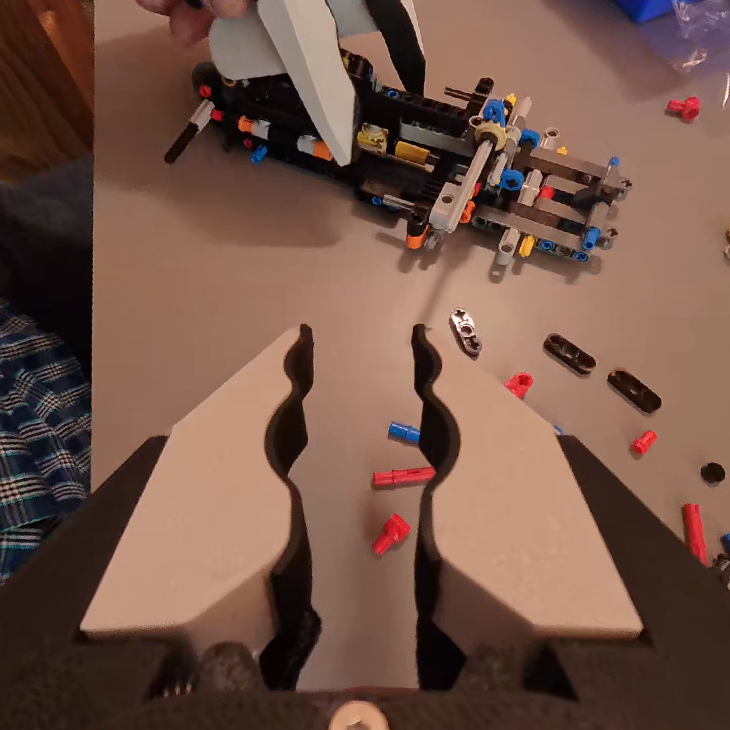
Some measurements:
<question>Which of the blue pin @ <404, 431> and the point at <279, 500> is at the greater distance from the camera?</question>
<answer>The blue pin @ <404, 431>.</answer>
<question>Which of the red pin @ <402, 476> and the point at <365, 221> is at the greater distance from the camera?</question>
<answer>The point at <365, 221>.</answer>
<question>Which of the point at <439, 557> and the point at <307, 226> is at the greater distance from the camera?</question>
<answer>The point at <307, 226>.</answer>
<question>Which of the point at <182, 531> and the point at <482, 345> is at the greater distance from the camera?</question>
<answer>The point at <482, 345>.</answer>
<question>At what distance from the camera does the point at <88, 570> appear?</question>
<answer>6.8 centimeters.</answer>
